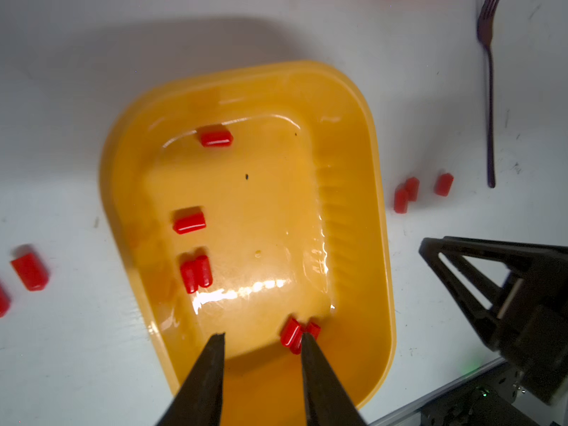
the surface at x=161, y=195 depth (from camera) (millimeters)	169
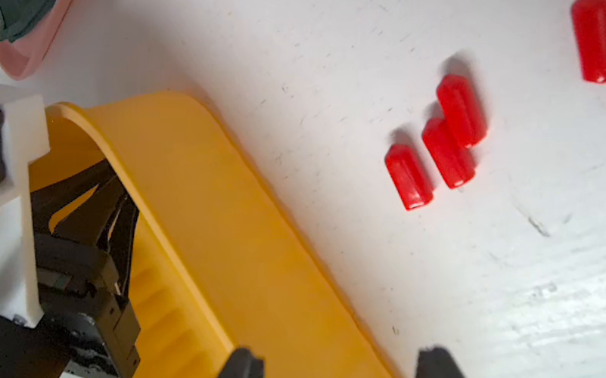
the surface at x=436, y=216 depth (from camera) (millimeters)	205
